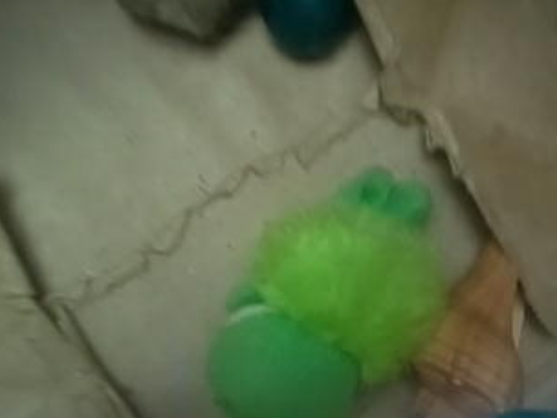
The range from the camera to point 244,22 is 6.4 inches.
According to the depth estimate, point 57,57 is 6.0 inches from the camera.
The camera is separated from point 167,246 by 6.1 inches.
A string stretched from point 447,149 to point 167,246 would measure 2.9 inches.
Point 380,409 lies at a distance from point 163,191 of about 3.2 inches.
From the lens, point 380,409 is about 6.2 inches away.
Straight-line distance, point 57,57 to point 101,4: 0.7 inches.
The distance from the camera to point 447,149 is 6.1 inches.
